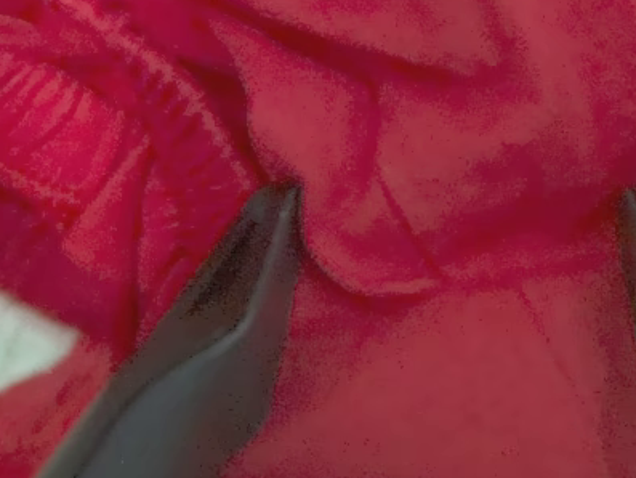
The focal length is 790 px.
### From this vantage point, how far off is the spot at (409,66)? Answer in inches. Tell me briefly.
The distance between the lens and the spot at (409,66) is 3.8 in.

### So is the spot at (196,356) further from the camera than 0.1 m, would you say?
No.

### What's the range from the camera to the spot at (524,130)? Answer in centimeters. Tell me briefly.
Looking through the camera, the spot at (524,130) is about 9.2 cm away.

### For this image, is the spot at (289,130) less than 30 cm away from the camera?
Yes.

